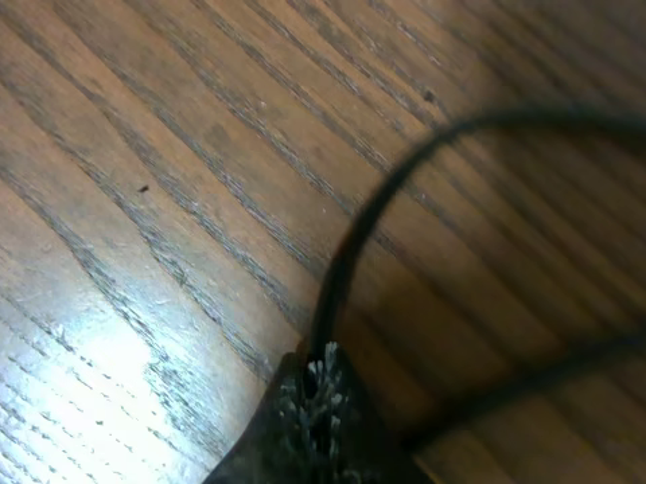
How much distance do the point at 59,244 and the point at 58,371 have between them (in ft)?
0.097

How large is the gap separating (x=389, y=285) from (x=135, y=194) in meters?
0.061

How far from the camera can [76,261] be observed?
3.83 inches

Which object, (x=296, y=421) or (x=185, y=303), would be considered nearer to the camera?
(x=296, y=421)

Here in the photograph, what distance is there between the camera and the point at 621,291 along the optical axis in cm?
10.0

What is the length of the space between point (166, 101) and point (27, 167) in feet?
0.116

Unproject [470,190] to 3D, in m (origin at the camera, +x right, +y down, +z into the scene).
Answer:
(0.033, -0.012, 0.099)

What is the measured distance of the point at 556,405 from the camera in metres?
0.101

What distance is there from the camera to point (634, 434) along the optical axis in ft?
0.332

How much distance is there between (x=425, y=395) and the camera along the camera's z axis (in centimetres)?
10.0

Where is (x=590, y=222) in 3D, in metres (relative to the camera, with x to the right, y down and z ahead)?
(0.060, -0.004, 0.100)

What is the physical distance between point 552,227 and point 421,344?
3.9 centimetres

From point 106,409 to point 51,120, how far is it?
0.068 metres

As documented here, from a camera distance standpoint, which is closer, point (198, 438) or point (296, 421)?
point (296, 421)

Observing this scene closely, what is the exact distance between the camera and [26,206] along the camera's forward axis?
0.318ft

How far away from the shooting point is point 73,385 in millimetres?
98

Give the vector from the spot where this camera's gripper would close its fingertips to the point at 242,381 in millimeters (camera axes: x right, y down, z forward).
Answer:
(-14, -3, 4)

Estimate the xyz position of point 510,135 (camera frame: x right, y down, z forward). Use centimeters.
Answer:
(4.2, -2.4, 9.9)

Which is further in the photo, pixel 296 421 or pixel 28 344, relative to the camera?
pixel 28 344

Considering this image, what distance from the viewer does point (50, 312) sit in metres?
0.097

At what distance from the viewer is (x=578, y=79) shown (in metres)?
0.099

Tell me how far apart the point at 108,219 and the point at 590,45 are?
0.116 m

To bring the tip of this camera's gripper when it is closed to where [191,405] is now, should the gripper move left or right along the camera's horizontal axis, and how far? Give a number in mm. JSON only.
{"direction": "left", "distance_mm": 26}

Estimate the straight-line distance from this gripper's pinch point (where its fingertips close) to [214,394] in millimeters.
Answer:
21
